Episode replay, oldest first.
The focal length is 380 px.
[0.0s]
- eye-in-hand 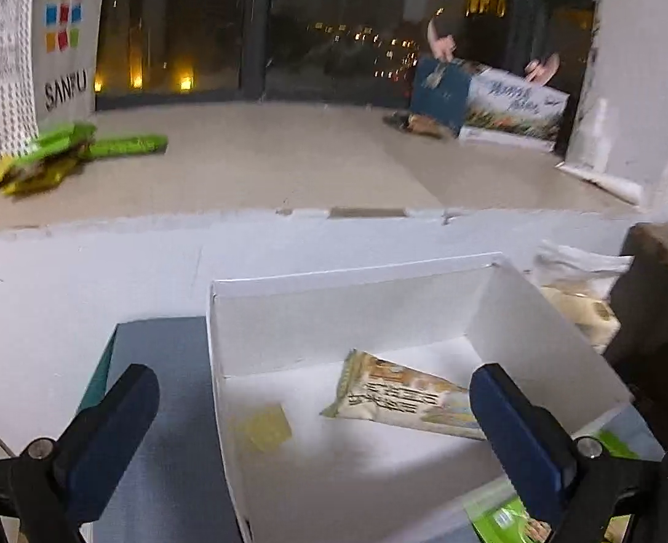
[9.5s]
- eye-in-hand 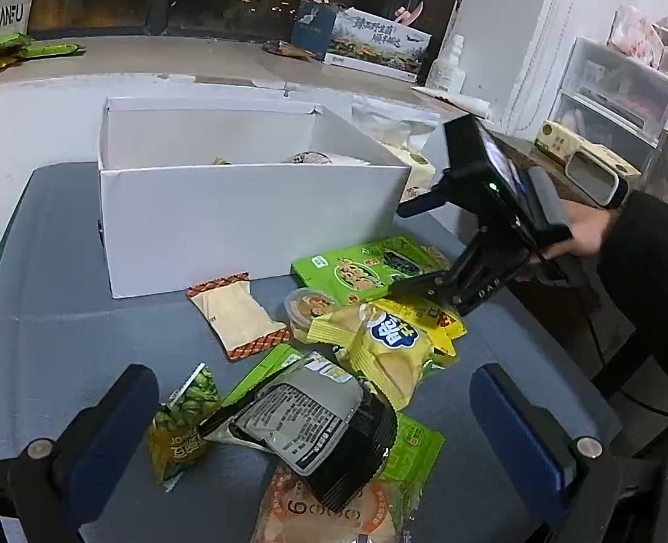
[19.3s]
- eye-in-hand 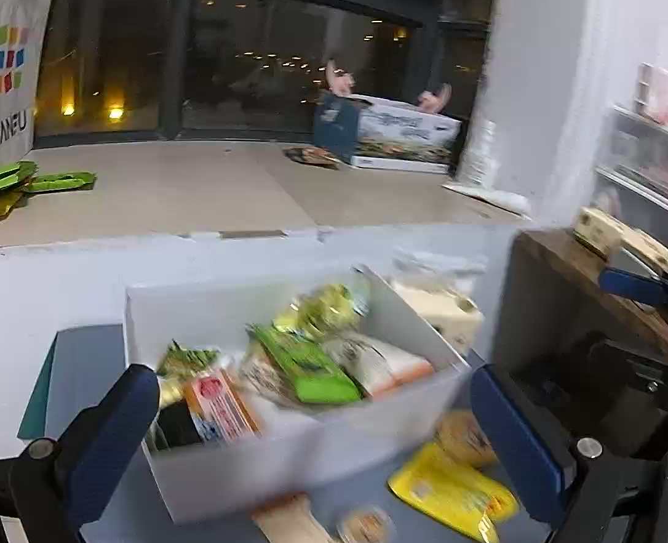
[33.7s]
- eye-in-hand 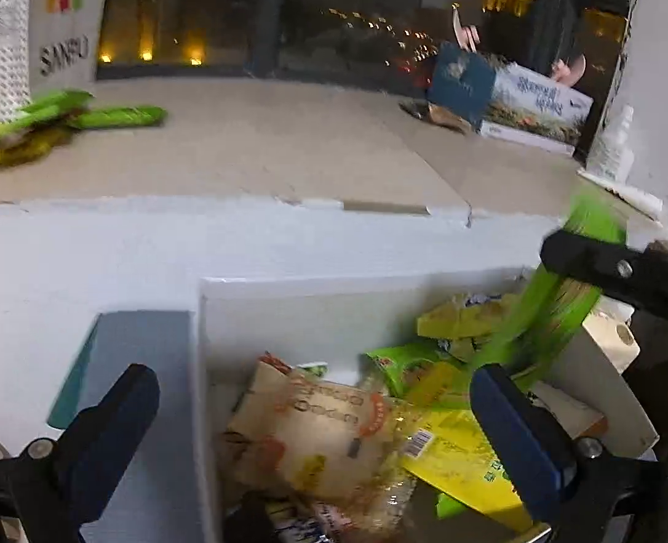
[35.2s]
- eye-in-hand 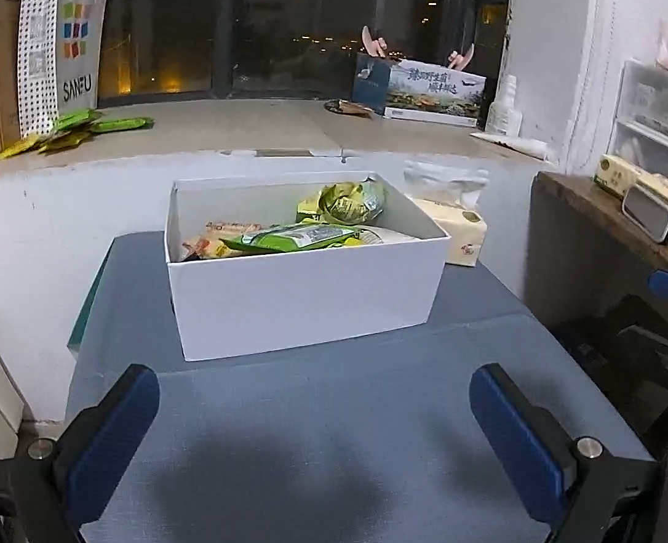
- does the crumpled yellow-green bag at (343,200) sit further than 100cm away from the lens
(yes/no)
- No.
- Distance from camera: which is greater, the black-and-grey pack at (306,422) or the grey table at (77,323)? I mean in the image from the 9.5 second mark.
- The grey table.
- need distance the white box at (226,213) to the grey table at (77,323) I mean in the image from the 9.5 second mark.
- About 14.9cm.
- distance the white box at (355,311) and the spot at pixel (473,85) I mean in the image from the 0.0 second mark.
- About 54.9cm.
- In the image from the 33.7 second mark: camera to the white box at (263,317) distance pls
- About 25.4cm.
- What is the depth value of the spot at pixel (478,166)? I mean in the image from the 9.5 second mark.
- About 24.0cm.
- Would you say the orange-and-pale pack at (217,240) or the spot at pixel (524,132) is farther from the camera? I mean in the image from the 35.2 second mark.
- The spot at pixel (524,132).
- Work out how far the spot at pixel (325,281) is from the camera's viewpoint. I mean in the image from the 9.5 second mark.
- About 33.4cm.
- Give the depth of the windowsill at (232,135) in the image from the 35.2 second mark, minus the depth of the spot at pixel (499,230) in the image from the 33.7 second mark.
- 21.7cm.
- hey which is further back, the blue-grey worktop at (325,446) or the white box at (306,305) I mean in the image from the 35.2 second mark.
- The white box.
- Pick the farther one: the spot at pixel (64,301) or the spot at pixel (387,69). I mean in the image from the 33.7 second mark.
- The spot at pixel (387,69).
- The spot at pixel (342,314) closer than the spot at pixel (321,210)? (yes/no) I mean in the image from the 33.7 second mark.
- Yes.
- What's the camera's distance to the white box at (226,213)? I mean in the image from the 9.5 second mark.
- About 27.7cm.
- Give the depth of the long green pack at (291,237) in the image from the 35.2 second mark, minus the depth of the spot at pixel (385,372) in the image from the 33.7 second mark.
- 6.2cm.
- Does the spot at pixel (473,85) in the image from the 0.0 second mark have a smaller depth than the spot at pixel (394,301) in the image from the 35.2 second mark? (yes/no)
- No.
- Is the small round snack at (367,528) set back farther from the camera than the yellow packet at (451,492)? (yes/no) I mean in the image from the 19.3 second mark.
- No.
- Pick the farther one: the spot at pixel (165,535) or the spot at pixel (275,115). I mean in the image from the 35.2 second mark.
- The spot at pixel (275,115).
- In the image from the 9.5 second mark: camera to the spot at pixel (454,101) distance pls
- About 79.9cm.
